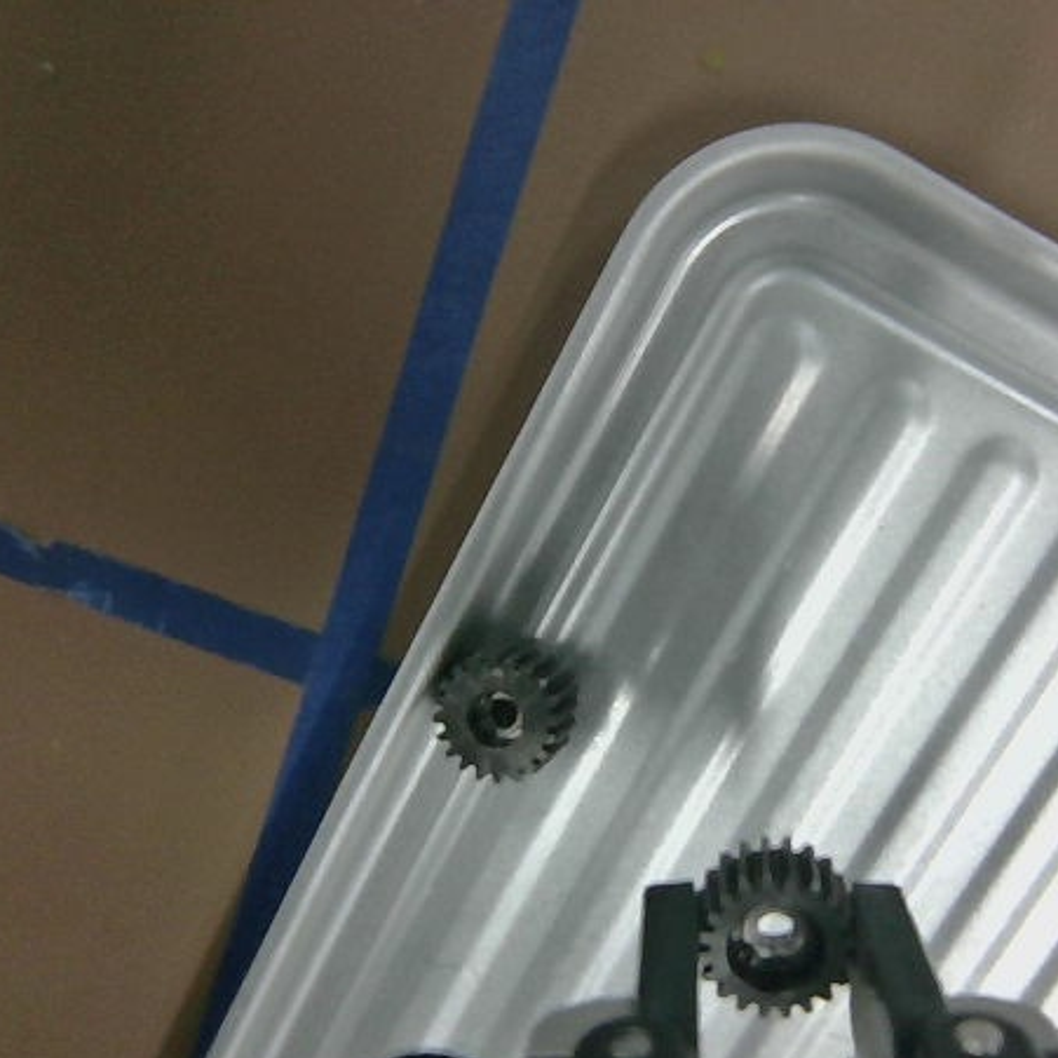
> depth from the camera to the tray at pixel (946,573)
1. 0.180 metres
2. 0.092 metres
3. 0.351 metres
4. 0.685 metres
1
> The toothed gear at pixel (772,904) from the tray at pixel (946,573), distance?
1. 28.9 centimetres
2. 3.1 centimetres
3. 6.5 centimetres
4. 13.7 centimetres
3
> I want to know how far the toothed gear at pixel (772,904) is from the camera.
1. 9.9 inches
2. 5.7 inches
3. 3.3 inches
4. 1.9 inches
2
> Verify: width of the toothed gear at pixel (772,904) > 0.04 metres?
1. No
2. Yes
1
